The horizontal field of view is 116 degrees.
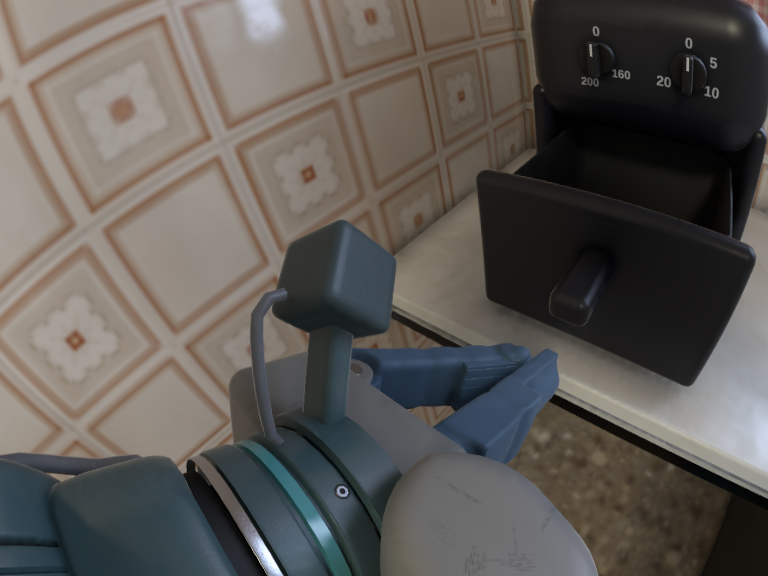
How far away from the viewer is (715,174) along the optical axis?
1.017ft

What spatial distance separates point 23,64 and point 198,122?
17.9 cm

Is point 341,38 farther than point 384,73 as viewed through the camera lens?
No

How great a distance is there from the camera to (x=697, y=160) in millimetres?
321

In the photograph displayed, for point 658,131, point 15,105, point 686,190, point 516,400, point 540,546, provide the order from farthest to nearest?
point 686,190 > point 658,131 > point 15,105 > point 516,400 > point 540,546

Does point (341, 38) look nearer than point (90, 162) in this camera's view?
No

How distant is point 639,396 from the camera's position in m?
0.293

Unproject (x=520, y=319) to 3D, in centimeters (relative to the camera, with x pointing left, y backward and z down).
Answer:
(-15.3, -40.4, 3.5)

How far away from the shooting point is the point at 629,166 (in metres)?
0.398

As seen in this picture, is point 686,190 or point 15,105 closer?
point 15,105

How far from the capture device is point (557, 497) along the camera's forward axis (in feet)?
2.909

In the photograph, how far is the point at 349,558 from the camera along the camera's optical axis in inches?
2.79

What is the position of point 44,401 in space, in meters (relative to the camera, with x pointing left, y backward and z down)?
(0.338, -0.257, 0.113)

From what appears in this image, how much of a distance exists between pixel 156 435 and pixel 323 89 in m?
0.442

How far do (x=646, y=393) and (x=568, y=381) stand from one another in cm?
8.2

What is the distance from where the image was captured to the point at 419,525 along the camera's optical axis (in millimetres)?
63

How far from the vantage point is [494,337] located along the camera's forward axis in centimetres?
39.5

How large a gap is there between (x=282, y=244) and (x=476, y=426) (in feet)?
1.110

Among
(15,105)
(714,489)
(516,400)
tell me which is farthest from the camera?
(714,489)

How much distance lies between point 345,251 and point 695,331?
30.0 centimetres

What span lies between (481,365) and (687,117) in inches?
12.21

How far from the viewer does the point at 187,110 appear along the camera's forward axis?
11.25 inches

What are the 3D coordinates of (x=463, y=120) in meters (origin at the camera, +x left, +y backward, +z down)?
(-0.129, -0.563, -0.272)
